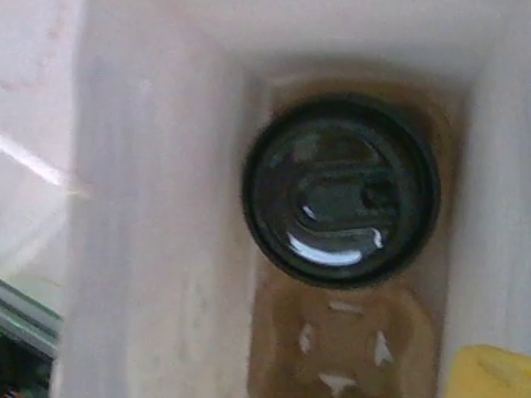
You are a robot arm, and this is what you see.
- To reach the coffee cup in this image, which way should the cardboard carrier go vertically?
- up
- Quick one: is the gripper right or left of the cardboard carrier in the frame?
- left
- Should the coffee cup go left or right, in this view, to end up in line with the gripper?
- left
